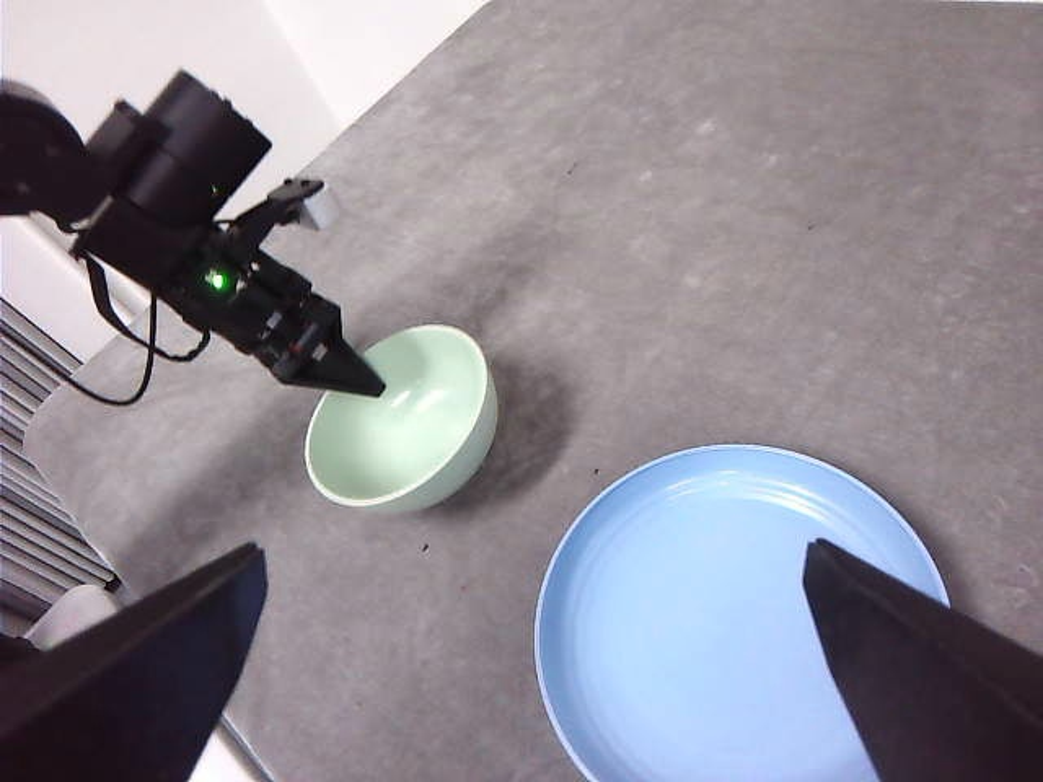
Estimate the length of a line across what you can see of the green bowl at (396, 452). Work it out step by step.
Real size ≈ 13.5 cm
Edges: (333, 499), (480, 352)
Size in the image = √((480 − 333)² + (499 − 352)²) = 208 px
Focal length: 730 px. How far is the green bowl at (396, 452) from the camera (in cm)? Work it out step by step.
Distance from the camera = focal length × real size ÷ size in the image = 730 × 13.5 ÷ 208 = 47.4 cm
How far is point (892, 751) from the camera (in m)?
0.098
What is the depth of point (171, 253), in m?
0.403
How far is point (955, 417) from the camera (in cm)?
41.5
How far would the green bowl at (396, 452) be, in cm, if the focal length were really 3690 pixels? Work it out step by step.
Distance from the camera = focal length × real size ÷ size in the image = 3690 × 13.5 ÷ 208 = 239.5 cm
